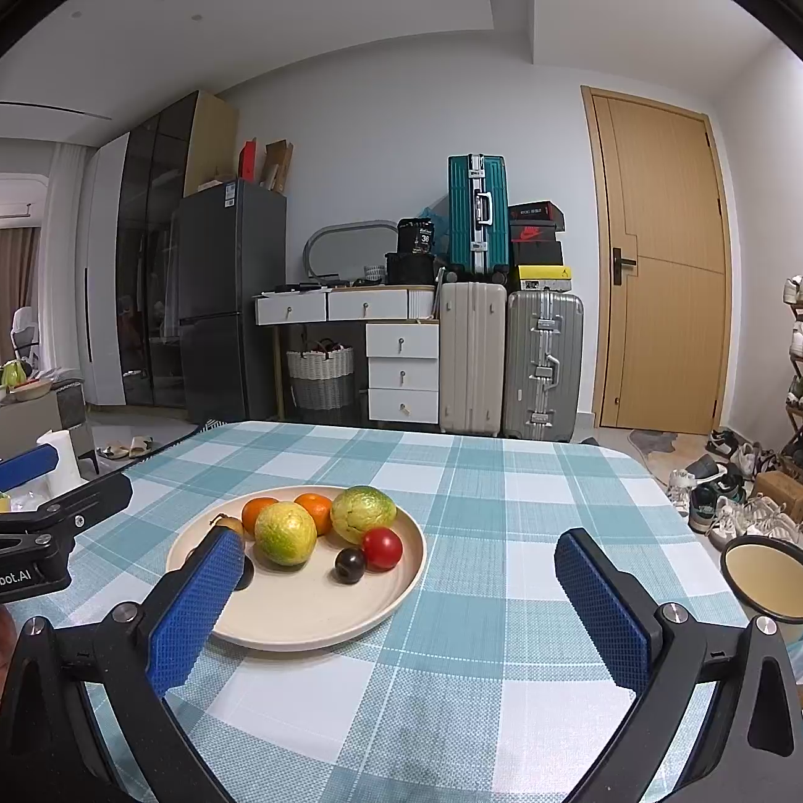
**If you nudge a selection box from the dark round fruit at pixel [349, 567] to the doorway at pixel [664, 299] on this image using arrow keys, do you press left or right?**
right

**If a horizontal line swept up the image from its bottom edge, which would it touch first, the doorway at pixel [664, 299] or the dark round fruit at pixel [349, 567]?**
the dark round fruit

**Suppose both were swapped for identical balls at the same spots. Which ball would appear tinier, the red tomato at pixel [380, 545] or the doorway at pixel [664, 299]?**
the doorway

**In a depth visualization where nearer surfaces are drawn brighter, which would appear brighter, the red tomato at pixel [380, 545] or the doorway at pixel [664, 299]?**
the red tomato

